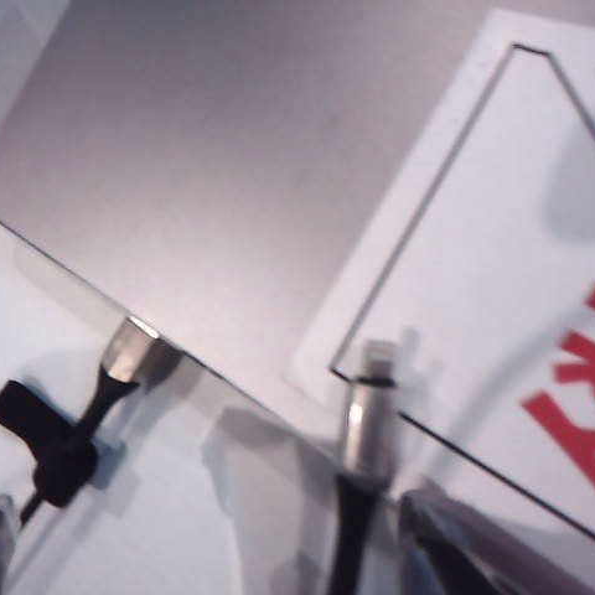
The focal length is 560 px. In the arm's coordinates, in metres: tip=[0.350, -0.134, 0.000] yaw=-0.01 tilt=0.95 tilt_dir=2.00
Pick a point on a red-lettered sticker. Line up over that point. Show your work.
Red-lettered sticker: pixel (541, 285)
Spot straight below the gripper: (305, 516)
Gap right in the picture ≈ 0.055 m
Gap up in the picture ≈ 0.043 m
Picture right, in the arm's axes = (cos(yaw), sin(yaw)) = (cos(-0.01), sin(-0.01)) = (1.000, -0.010)
Picture up, in the arm's axes = (-sin(yaw), cos(yaw)) = (0.010, 1.000)
Move = gap right × picture right + gap up × picture up = 0.055 × (1.000, -0.010) + 0.043 × (0.010, 1.000) = (0.055, 0.042) m
New position = tip + move = (0.350, -0.134) + (0.055, 0.042) = (0.405, -0.092) m
Length of the move = √(0.055² + 0.042²) = 0.069 m
Lined up before the move (within 0.02 m)? 0.069 ≥ 0.02, so no
